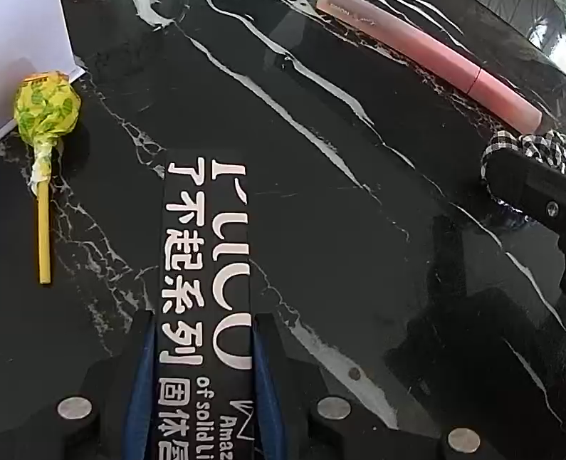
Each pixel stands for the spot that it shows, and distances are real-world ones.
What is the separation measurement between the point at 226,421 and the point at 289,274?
0.182 feet

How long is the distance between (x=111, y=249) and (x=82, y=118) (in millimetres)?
60

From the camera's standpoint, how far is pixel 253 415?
10.5 centimetres

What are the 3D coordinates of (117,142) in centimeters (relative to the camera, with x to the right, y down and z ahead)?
(-6.2, -3.3, 15.5)

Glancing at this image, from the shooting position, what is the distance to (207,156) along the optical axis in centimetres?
13.8

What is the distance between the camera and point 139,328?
0.350ft

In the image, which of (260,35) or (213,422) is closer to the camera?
(213,422)

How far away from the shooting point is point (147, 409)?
0.278 ft

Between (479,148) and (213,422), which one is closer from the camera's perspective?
(213,422)

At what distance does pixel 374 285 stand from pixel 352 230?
21 millimetres

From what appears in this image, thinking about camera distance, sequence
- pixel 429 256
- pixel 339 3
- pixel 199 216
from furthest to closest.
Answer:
pixel 339 3, pixel 429 256, pixel 199 216

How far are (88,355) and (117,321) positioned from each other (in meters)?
0.014

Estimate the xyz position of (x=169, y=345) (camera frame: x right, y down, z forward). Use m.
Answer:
(-0.029, 0.031, 0.109)

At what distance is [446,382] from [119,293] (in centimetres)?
11.3

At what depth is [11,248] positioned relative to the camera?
0.419 ft

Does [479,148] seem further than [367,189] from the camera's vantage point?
Yes

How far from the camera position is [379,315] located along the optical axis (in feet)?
0.471

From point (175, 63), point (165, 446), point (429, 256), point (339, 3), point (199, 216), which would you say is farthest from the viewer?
point (339, 3)

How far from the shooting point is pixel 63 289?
0.413ft

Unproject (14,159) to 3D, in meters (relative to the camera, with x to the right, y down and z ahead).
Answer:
(-0.102, -0.027, 0.143)

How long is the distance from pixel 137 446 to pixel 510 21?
48.2cm

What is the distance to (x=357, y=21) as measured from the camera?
0.683 ft

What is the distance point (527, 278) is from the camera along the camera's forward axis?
0.532 feet
